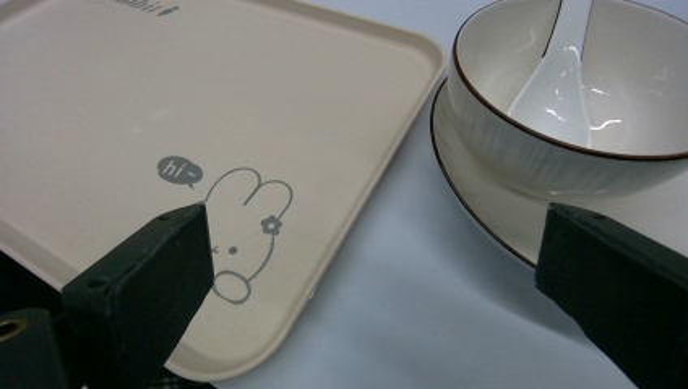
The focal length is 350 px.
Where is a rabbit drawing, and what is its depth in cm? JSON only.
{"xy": [245, 235], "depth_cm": 18.6}
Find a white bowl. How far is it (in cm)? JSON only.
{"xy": [635, 102], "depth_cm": 17.8}
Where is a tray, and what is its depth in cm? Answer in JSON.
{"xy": [202, 98], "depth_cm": 24.8}
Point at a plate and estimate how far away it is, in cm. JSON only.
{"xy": [489, 205], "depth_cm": 18.4}
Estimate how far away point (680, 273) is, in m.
0.061
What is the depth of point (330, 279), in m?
0.172
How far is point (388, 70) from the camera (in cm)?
25.8
